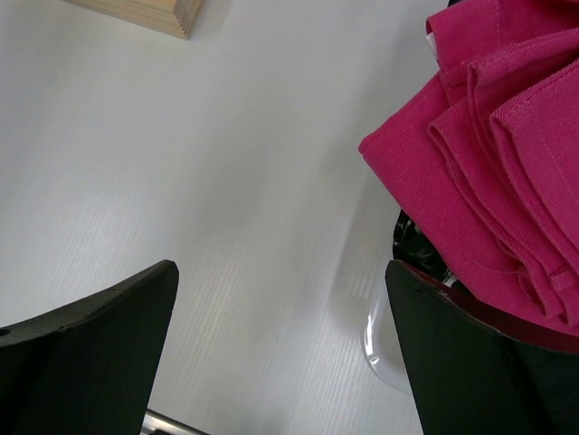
**Question:** Which is further off, the spot at pixel [29, 390] or the spot at pixel [315, 296]?
**Answer:** spot at pixel [315, 296]

**Question:** I'm trying to figure out if the spot at pixel [342, 392] or the spot at pixel [573, 113] is closer to the camera. Which?
**Answer:** spot at pixel [573, 113]

**Question:** At what distance from the camera does the spot at pixel [356, 252] appear? Use millimeters. Roughly is fine.
**Answer:** 372

